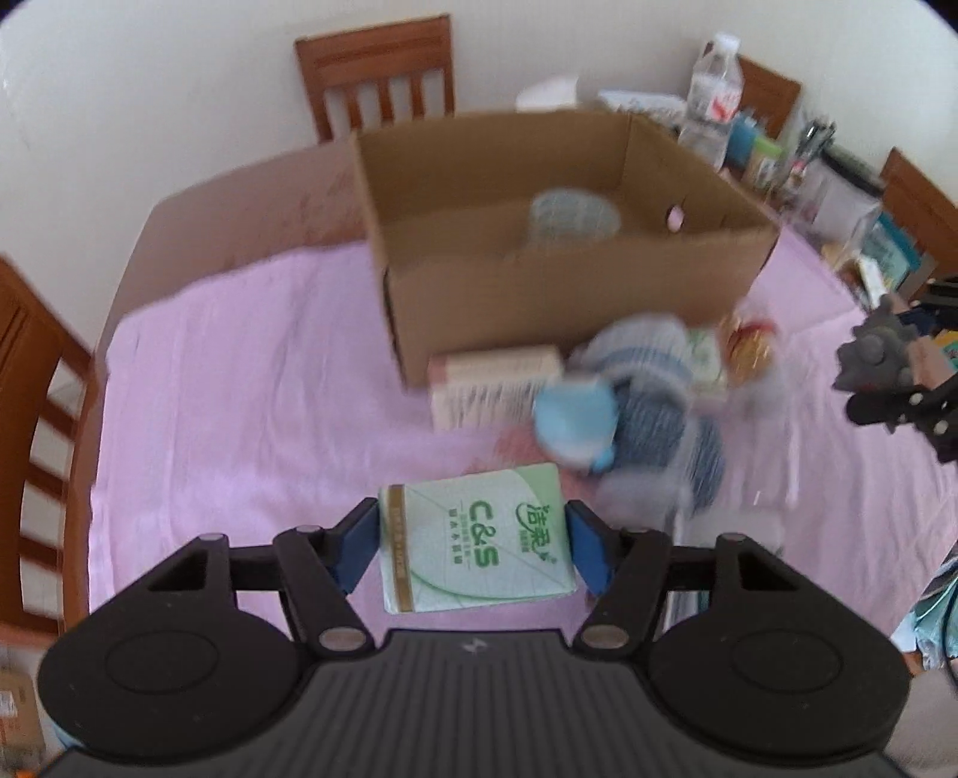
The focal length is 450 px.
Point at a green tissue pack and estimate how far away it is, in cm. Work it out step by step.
Position in the image: (484, 538)
Edges: (380, 554), (565, 528)
Size in pixels = sqrt((565 - 380)**2 + (554 - 528)**2) = 187 px
Physical size ~ 5.6 cm
Depth = focal length * physical size / size in pixels = 450 * 5.6 / 187 = 13.5 cm
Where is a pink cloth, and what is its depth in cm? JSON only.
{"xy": [257, 409], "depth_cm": 28.8}
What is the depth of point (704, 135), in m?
0.453
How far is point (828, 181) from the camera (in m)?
0.333
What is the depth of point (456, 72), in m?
0.960
